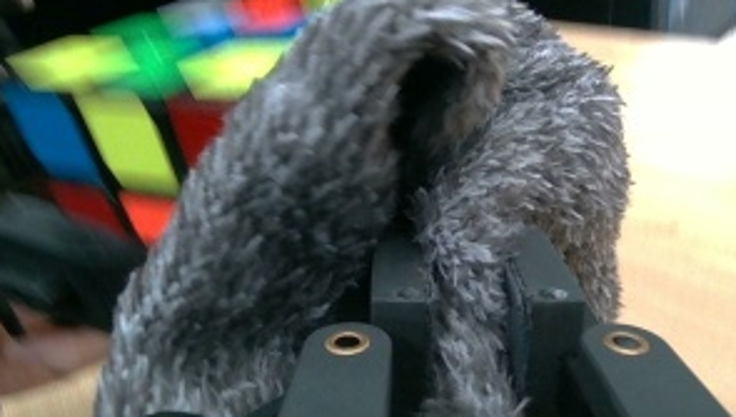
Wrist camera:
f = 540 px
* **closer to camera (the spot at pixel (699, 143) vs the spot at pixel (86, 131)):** spot at pixel (86, 131)
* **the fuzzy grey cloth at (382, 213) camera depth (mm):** 80
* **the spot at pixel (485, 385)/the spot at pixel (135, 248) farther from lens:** spot at pixel (135, 248)
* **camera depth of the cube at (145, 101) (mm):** 81
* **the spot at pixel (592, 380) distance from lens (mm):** 63
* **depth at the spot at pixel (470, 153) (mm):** 84
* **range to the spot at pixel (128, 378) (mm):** 76
